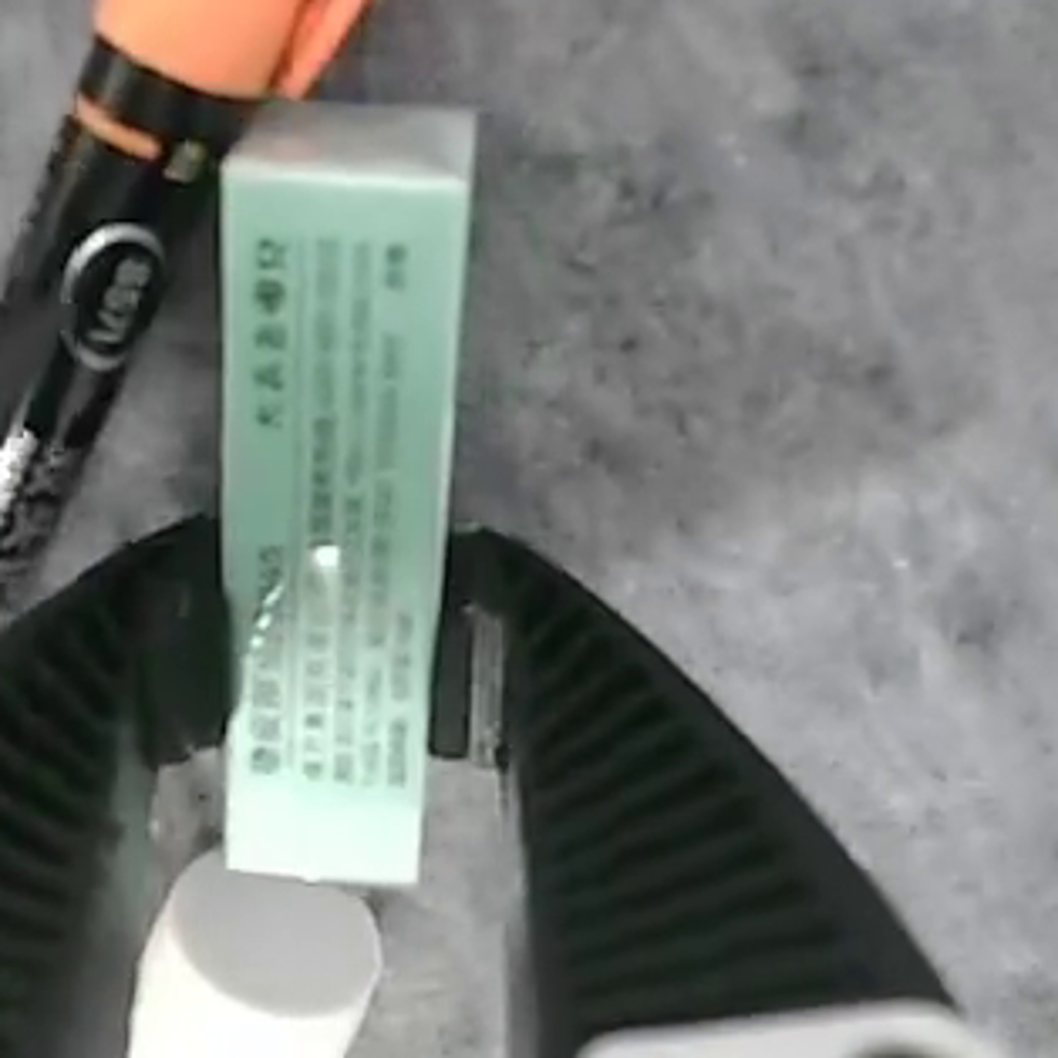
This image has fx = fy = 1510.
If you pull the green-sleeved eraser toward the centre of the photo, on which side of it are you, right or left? Right.
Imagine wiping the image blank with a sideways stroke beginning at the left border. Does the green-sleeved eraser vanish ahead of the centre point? Yes.
